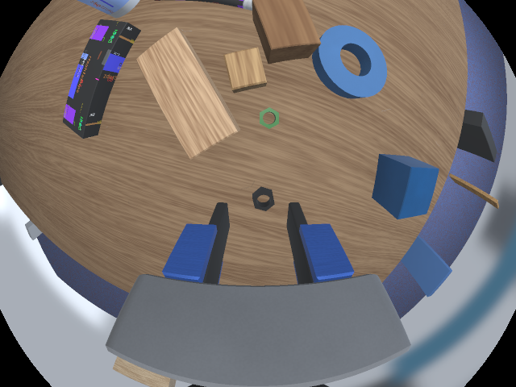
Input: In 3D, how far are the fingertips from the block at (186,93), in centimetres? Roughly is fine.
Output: 11 cm
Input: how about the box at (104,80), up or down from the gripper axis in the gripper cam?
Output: Up
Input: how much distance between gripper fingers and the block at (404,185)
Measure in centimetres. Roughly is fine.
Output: 13 cm
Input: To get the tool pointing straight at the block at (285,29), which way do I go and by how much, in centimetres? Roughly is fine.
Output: 2 cm to the right, then 14 cm up
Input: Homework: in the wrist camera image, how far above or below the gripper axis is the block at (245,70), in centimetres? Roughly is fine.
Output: 11 cm up
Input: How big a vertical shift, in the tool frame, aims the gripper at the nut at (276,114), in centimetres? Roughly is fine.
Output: 7 cm up
